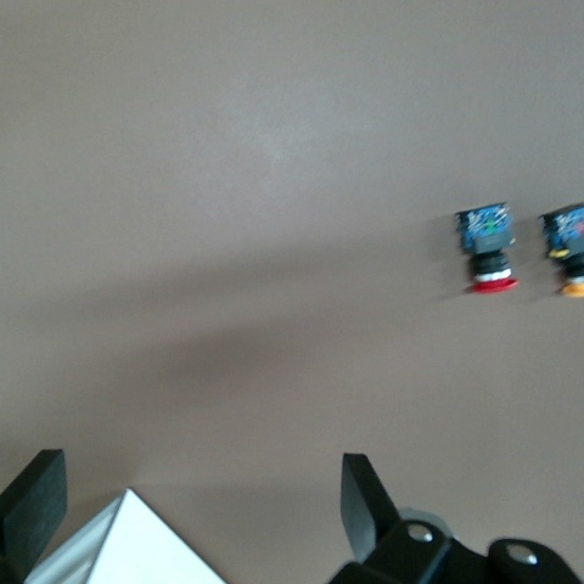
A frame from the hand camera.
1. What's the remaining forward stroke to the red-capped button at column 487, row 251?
Roughly 25.9 centimeters ahead of the tips.
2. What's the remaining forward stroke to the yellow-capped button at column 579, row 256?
Roughly 26.1 centimeters ahead of the tips.
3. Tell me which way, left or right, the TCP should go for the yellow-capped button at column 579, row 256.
For the yellow-capped button at column 579, row 256, it's right.
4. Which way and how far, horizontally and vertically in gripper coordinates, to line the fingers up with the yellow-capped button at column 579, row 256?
The gripper should go 31.9 centimeters right and 6.4 centimeters up.
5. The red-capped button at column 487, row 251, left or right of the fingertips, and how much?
Close to 23.3 centimeters right.
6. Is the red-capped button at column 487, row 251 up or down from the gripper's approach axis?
For pointing at the red-capped button at column 487, row 251, the required vertical shift in the gripper frame is up.
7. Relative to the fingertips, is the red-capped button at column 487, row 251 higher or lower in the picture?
In the picture, the red-capped button at column 487, row 251 appears higher than the fingertips.
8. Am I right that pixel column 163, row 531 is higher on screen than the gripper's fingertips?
No.
